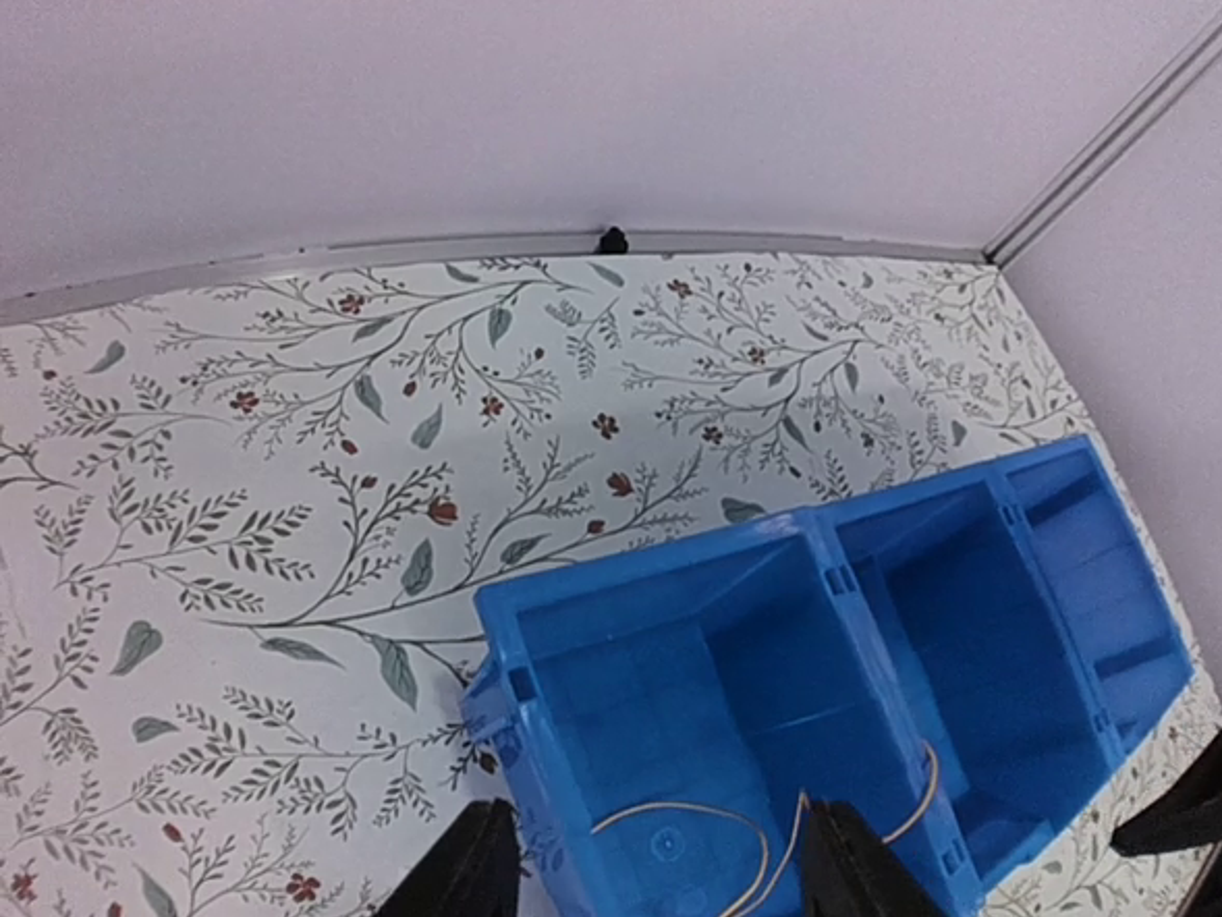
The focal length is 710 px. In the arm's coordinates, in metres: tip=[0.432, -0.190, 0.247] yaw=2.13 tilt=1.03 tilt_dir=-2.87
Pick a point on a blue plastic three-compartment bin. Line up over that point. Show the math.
Blue plastic three-compartment bin: pixel (976, 610)
Going straight down, the gripper lands at: (438, 832)
Error right in the image ≈ 0.292 m
Error up in the image ≈ 0.126 m
Image right, in the arm's axes = (cos(yaw), sin(yaw)) = (cos(2.13), sin(2.13)) = (-0.531, 0.848)
Image up, in the arm's axes = (-sin(yaw), cos(yaw)) = (-0.848, -0.531)
Move = error right × image right + error up × image up = 0.292 × (-0.531, 0.848) + 0.126 × (-0.848, -0.531) = (-0.262, 0.181) m
New position = tip + move = (0.432, -0.190) + (-0.262, 0.181) = (0.170, -0.009) m
Length of the move = √((-0.262)² + 0.181²) = 0.318 m
Lined up already (within 0.02 m)? 0.318 ≥ 0.02, so no
